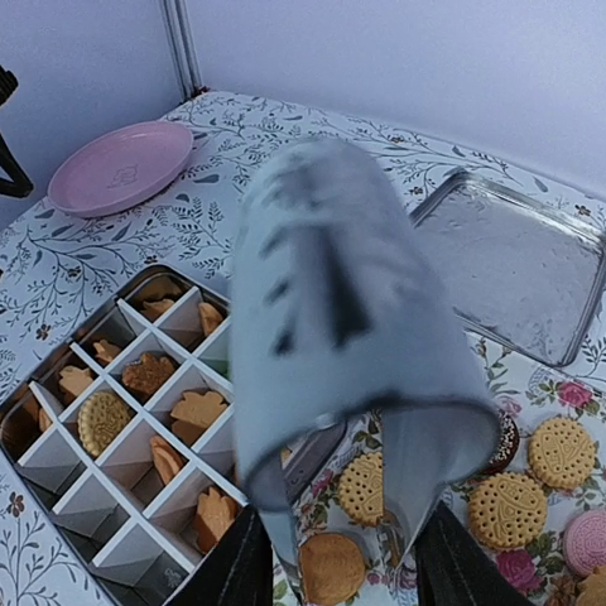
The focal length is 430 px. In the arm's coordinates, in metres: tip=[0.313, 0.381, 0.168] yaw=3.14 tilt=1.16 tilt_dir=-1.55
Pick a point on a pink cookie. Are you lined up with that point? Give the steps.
Pink cookie: pixel (595, 542)
Spot straight below the gripper: (357, 571)
Gap right in the image ≈ 0.144 m
Gap up in the image ≈ -0.004 m
Image right, in the arm's axes = (cos(yaw), sin(yaw)) = (cos(3.14), sin(3.14)) = (-1.000, 0.002)
Image up, in the arm's axes = (-sin(yaw), cos(yaw)) = (-0.002, -1.000)
Move = gap right × image right + gap up × image up = 0.144 × (-1.000, 0.002) + (-0.004) × (-0.002, -1.000) = (-0.144, 0.004) m
New position = tip + move = (0.313, 0.381) + (-0.144, 0.004) = (0.169, 0.385) m
Distance to move = √((-0.144)² + 0.004²) = 0.144 m
Lined up (within 0.02 m)? 0.144 ≥ 0.02, so no
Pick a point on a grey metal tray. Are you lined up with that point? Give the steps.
Grey metal tray: pixel (522, 265)
Spot straight below the gripper: (357, 571)
Gap right in the image ≈ 0.155 m
Gap up in the image ≈ 0.232 m
Image right, in the arm's axes = (cos(yaw), sin(yaw)) = (cos(3.14), sin(3.14)) = (-1.000, 0.002)
Image up, in the arm's axes = (-sin(yaw), cos(yaw)) = (-0.002, -1.000)
Move = gap right × image right + gap up × image up = 0.155 × (-1.000, 0.002) + 0.232 × (-0.002, -1.000) = (-0.155, -0.232) m
New position = tip + move = (0.313, 0.381) + (-0.155, -0.232) = (0.158, 0.149) m
Distance to move = √((-0.155)² + (-0.232)²) = 0.279 m
Lined up (within 0.02 m)? 0.279 ≥ 0.02, so no
